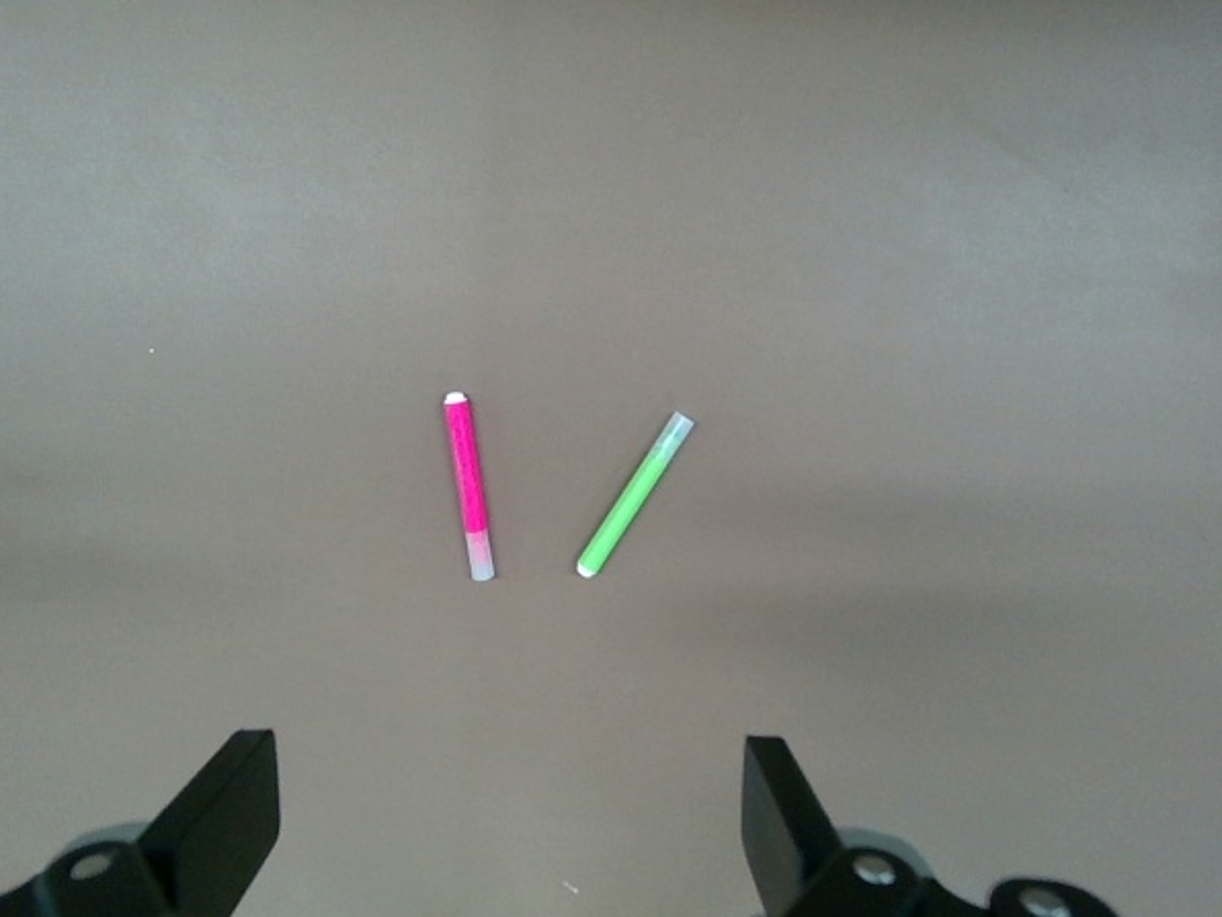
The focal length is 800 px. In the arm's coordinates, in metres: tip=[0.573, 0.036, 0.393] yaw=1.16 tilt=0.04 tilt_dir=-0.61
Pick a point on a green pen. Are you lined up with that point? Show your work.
Green pen: pixel (650, 472)
Where the gripper would land: (554, 462)
Gap right in the picture ~ 0.066 m
Gap up in the picture ~ -0.006 m
Picture right, in the arm's axes = (cos(yaw), sin(yaw)) = (cos(1.16), sin(1.16)) = (0.399, 0.917)
Picture up, in the arm's axes = (-sin(yaw), cos(yaw)) = (-0.917, 0.399)
Move = gap right * picture right + gap up * picture up = 0.066 * (0.399, 0.917) + (-0.006) * (-0.917, 0.399) = (0.032, 0.058) m
Goal = tip + move = (0.573, 0.036) + (0.032, 0.058) = (0.605, 0.094) m
Distance to move = sqrt(0.032**2 + 0.058**2) = 0.066 m
Lined up (within 0.02 m)? 0.066 >= 0.02, so no
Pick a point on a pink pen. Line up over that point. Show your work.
Pink pen: pixel (454, 407)
Where the gripper would land: (554, 462)
Gap right in the picture ~ -0.068 m
Gap up in the picture ~ 0.040 m
Picture right, in the arm's axes = (cos(yaw), sin(yaw)) = (cos(1.16), sin(1.16)) = (0.399, 0.917)
Picture up, in the arm's axes = (-sin(yaw), cos(yaw)) = (-0.917, 0.399)
Move = gap right * picture right + gap up * picture up = -0.068 * (0.399, 0.917) + 0.040 * (-0.917, 0.399) = (-0.064, -0.046) m
Goal = tip + move = (0.573, 0.036) + (-0.064, -0.046) = (0.509, -0.010) m
Distance to move = sqrt((-0.064)**2 + (-0.046)**2) = 0.079 m
Lined up to begin with (within 0.02 m)? 0.079 >= 0.02, so no
